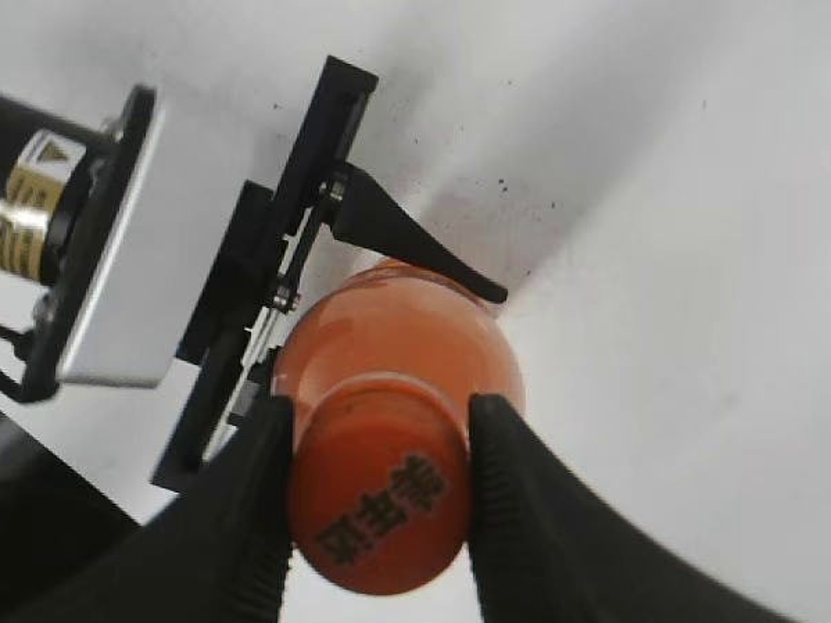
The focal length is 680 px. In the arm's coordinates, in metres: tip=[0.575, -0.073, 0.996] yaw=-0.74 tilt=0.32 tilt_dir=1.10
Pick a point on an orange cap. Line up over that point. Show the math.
Orange cap: at (380, 502)
Going straight down, the gripper lands at: (383, 450)
Gap right in the picture ≈ 0.001 m
Gap up in the picture ≈ -0.002 m
Picture right, in the arm's axes = (cos(yaw), sin(yaw)) = (cos(-0.74), sin(-0.74)) = (0.738, -0.674)
Picture up, in the arm's axes = (-sin(yaw), cos(yaw)) = (0.674, 0.738)
Move = gap right × picture right + gap up × picture up = 0.001 × (0.738, -0.674) + (-0.002) × (0.674, 0.738) = (-0.001, -0.002) m
New position = tip + move = (0.575, -0.073) + (-0.001, -0.002) = (0.574, -0.075) m
Length of the move = √((-0.001)² + (-0.002)²) = 0.002 m
Lined up before the move (within 0.02 m)? 0.002 < 0.02, so yes
